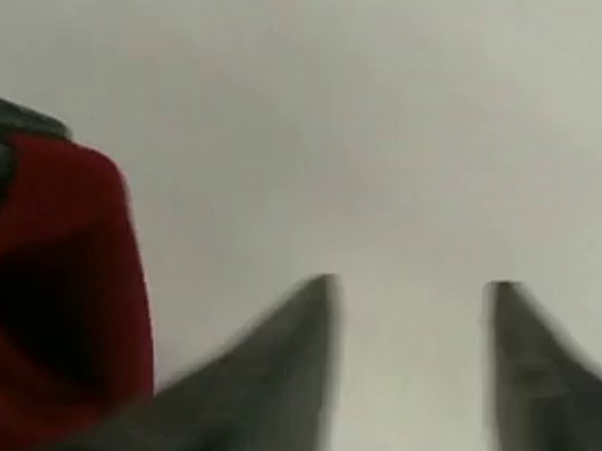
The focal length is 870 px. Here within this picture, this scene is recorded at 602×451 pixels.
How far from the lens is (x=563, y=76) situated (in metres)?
0.45

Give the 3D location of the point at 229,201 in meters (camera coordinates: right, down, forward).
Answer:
(-0.034, -0.012, 0.443)

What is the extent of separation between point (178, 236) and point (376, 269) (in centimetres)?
9.8

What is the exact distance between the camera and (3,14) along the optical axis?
470 millimetres

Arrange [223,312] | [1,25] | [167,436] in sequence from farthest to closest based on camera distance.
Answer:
[1,25] → [223,312] → [167,436]

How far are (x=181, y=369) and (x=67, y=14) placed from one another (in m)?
0.19

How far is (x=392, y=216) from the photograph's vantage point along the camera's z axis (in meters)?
0.44

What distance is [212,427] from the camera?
3.41 inches

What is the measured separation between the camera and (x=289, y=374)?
118 mm

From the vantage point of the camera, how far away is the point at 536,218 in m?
0.43

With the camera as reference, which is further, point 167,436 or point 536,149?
point 536,149

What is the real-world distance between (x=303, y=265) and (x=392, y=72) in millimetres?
112

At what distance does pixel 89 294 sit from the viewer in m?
0.21

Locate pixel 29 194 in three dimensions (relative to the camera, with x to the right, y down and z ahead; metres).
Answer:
(-0.051, -0.006, 0.175)

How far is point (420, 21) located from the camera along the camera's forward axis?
461mm

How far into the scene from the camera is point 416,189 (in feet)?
1.45

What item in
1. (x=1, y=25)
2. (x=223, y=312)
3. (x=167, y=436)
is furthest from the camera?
(x=1, y=25)

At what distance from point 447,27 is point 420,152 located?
0.07 meters

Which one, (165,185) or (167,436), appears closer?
(167,436)

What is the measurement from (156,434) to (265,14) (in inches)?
15.74

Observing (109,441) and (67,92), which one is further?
(67,92)

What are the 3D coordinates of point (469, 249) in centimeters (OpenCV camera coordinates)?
(8.5, 1.2, 43.2)

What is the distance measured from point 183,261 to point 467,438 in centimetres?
16.2
